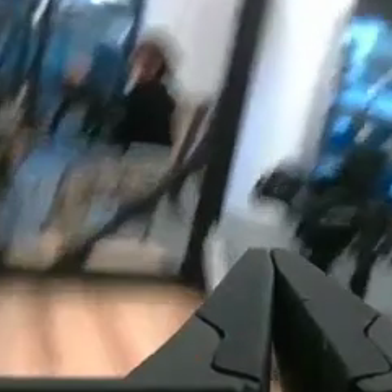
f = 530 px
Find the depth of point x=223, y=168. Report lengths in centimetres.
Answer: 76.5 centimetres
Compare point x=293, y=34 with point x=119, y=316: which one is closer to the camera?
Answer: Point x=119, y=316
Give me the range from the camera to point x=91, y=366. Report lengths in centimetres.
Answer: 53.8 centimetres
